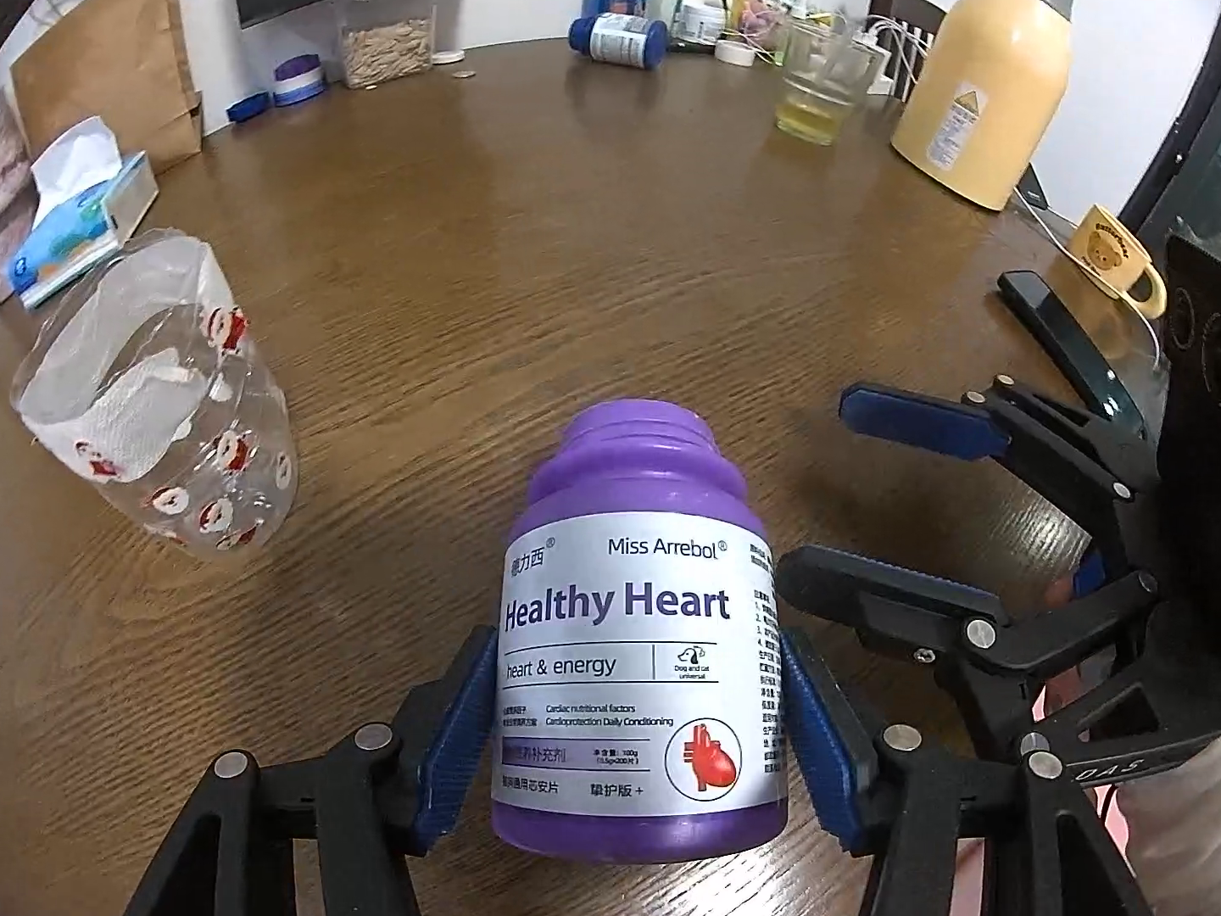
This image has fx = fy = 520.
(1) Pulling the yellow jug toward the side edge of the photo it's farthest from: left or right?
Solution: Left
(2) If the arm must stay on the far side of the purple lidless bottle seen at [638, 716] from the yellow jug, which side of the purple lidless bottle seen at [638, 716] should it be on, left or right?
Solution: Left
(3) Using a depth slice that isolates whichever of the purple lidless bottle seen at [638, 716] and the yellow jug is nearer, would the slice exclude the yellow jug?
Solution: Yes
(4) Would `dist(the yellow jug) < dist(the purple lidless bottle seen at [638, 716])` evaluate to true, with dist measured from the camera?
Solution: No
